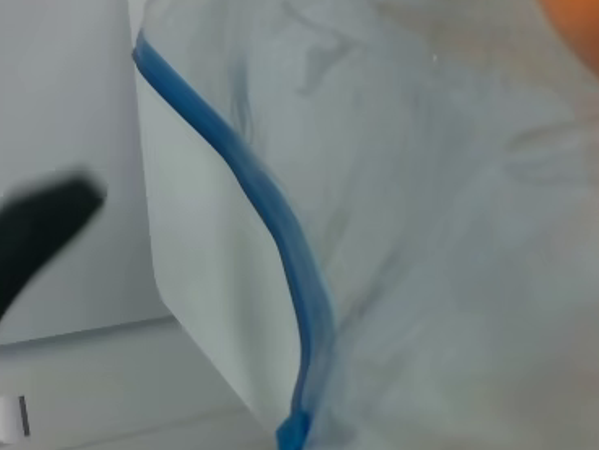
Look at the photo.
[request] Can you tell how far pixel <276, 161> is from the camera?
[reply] 468 millimeters
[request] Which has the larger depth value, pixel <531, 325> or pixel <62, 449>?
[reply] pixel <62, 449>
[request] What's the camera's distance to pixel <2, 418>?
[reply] 1061 millimeters
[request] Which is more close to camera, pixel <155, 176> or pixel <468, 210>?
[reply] pixel <468, 210>
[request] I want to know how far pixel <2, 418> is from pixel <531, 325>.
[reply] 865 millimeters
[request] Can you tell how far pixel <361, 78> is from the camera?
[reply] 394 millimeters
